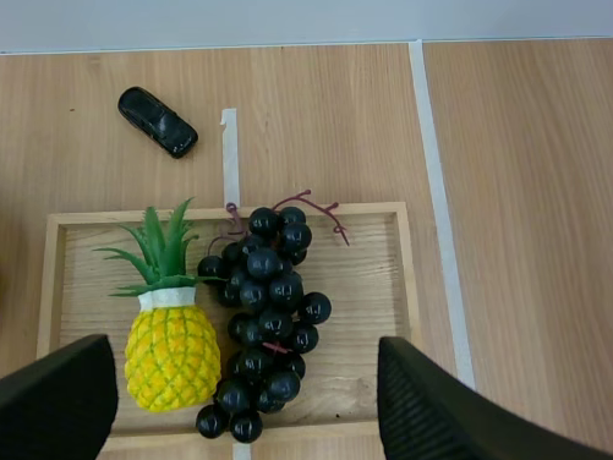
| the surface at (x=181, y=26) depth from viewpoint | 377 millimetres. |
| 3D dist the surface at (x=525, y=333) to the surface at (x=181, y=26) | 360 millimetres. |
| distance from camera to the surface at (x=269, y=452) | 328 millimetres. |
| the surface at (x=130, y=34) distance from viewpoint | 382 millimetres. |
| the surface at (x=405, y=11) camera depth | 378 millimetres. |
| the surface at (x=312, y=109) depth from viewpoint | 395 millimetres. |
| straight-line distance the surface at (x=405, y=11) to the surface at (x=312, y=109) | 107 millimetres. |
